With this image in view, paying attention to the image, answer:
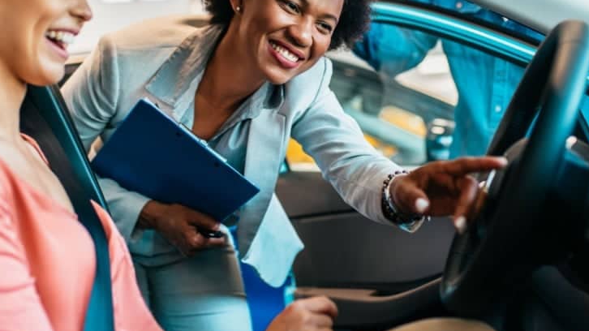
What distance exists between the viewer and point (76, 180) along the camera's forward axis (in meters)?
1.22

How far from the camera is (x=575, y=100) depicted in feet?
2.89

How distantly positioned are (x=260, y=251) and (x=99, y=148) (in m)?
0.36

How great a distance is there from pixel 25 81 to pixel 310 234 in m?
1.40

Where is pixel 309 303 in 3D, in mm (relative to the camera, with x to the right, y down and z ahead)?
(18, 162, 1062)

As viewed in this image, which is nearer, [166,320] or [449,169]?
[449,169]

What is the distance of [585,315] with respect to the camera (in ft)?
4.70

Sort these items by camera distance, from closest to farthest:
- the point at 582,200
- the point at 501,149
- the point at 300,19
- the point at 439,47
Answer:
the point at 582,200 < the point at 501,149 < the point at 300,19 < the point at 439,47

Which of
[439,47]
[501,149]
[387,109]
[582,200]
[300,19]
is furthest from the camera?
[387,109]

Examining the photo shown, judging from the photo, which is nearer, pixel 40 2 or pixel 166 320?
pixel 40 2

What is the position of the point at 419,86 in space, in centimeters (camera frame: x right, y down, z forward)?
(41, -26, 292)

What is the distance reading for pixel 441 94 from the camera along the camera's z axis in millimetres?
2780

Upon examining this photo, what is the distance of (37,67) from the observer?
3.35 ft

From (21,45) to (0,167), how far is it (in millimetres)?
148

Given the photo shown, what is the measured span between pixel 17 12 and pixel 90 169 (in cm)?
32

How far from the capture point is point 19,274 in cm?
90

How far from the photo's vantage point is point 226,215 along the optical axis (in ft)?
5.21

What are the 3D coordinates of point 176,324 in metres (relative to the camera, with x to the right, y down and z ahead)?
(-0.22, 0.29, 1.67)

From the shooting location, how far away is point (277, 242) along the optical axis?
178 cm

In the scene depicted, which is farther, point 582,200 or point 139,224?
point 139,224

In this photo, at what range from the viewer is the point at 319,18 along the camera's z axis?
62.2 inches

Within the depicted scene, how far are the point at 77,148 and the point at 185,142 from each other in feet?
0.66

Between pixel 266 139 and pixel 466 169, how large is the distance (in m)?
0.57
